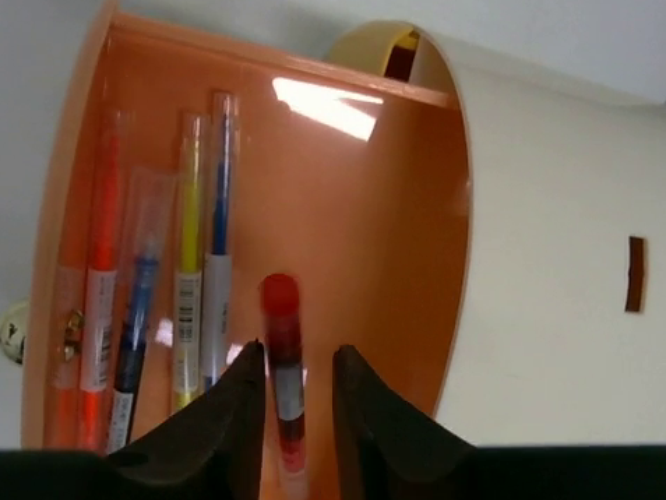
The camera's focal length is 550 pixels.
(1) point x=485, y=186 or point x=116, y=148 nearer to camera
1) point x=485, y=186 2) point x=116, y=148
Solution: 1
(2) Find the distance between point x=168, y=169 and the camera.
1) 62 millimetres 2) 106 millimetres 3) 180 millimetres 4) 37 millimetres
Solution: 3
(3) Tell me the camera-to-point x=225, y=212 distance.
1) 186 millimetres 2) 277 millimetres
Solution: 1
